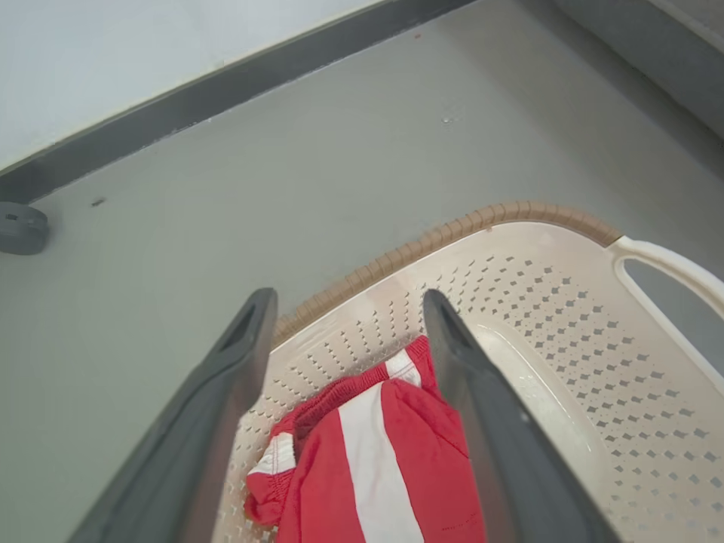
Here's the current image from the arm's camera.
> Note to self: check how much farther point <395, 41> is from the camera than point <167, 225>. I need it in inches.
4.0
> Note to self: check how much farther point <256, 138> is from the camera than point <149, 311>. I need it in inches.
3.4
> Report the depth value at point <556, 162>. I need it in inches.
17.5
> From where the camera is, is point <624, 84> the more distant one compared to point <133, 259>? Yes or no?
yes
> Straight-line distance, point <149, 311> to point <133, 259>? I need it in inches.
2.8
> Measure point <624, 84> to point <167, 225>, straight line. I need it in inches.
23.6
